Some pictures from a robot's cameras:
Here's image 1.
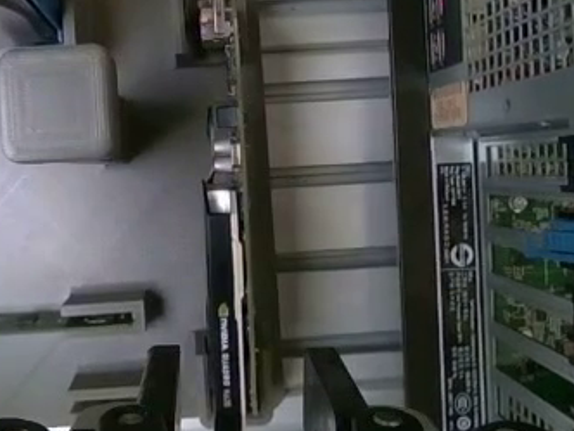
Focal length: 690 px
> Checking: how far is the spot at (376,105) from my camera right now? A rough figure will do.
Relative to the camera, the spot at (376,105) sits at a depth of 13 in.
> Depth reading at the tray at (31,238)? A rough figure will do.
The tray at (31,238) lies at roughly 12 in from the camera.
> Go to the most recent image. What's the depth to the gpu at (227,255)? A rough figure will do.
The camera sees the gpu at (227,255) at a depth of 9 in.
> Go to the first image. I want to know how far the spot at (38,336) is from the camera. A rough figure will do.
The spot at (38,336) sits 12 in from the camera.
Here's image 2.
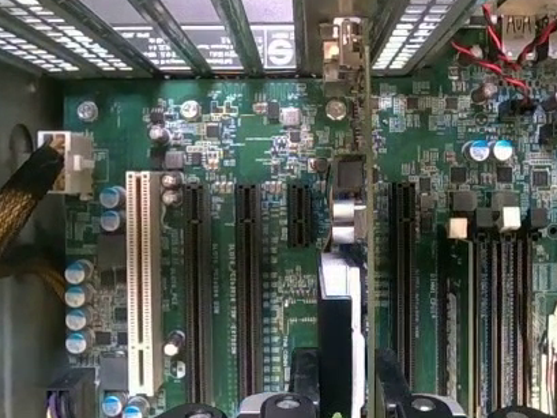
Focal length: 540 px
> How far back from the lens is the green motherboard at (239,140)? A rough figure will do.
The green motherboard at (239,140) appears at a camera distance of 8 in.
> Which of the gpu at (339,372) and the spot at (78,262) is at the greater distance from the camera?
When the gpu at (339,372) and the spot at (78,262) are compared by camera distance, the farther is the spot at (78,262).
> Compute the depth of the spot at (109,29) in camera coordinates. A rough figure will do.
From the lens, the spot at (109,29) is about 6 in away.
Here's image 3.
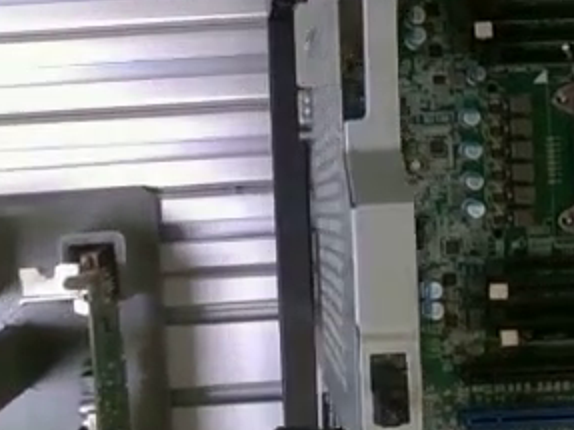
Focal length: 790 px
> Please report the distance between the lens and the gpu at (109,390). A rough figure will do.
The distance from the camera to the gpu at (109,390) is 12 in.
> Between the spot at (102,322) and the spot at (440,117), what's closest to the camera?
The nearer to the camera, of the spot at (102,322) and the spot at (440,117), is the spot at (102,322).
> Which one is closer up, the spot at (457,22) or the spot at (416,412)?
Of the spot at (457,22) and the spot at (416,412), nearest the camera position is the spot at (416,412).
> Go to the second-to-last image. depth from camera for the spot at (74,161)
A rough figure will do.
The spot at (74,161) has a depth from the camera of 8 in.
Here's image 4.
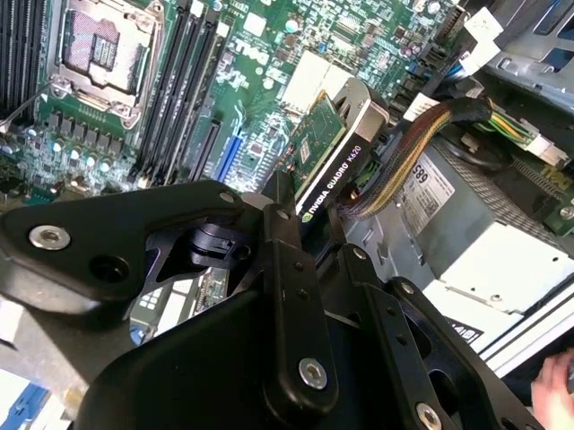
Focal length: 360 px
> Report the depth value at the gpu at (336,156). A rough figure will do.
The camera sees the gpu at (336,156) at a depth of 5 in.
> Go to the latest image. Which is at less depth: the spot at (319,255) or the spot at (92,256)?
Of the spot at (319,255) and the spot at (92,256), the lower depth value goes to the spot at (92,256).
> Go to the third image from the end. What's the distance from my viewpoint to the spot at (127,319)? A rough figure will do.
The range from the camera to the spot at (127,319) is 8 in.
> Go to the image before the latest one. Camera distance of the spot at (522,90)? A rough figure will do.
Looking through the camera, the spot at (522,90) is about 14 in away.
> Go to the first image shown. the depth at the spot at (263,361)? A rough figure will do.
Looking through the camera, the spot at (263,361) is about 11 in away.
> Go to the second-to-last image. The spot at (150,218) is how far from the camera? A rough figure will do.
The spot at (150,218) sits 15 in from the camera.
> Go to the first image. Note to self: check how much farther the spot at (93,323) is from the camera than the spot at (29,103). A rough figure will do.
From the viewpoint, the spot at (93,323) is farther than the spot at (29,103) by approximately 5 in.
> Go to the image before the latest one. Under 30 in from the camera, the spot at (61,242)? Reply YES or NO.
YES
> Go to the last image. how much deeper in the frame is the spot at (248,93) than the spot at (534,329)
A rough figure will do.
How much farther the spot at (248,93) is than the spot at (534,329) from the camera: 3 in.
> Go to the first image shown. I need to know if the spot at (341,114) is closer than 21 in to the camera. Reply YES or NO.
YES
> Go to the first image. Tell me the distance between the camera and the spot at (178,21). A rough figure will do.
The scene depth at the spot at (178,21) is 12 in.
